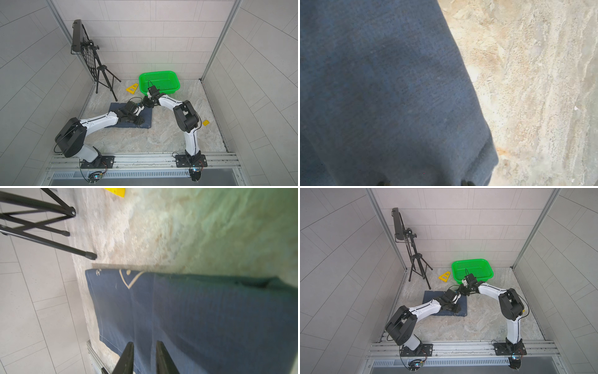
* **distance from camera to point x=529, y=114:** 0.22m.
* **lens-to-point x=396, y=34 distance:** 0.11m.
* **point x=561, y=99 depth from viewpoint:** 0.24m.
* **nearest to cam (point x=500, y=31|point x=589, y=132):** Point x=500, y=31.
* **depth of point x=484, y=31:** 0.18m.
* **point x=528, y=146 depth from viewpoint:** 0.22m.
